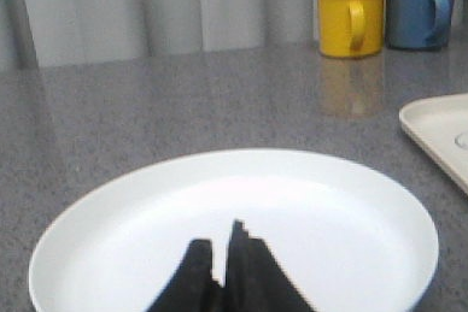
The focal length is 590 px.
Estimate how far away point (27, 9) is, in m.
0.682
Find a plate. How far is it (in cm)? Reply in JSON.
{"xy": [351, 237], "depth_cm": 29.8}
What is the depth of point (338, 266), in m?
0.277
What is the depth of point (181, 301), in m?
0.093
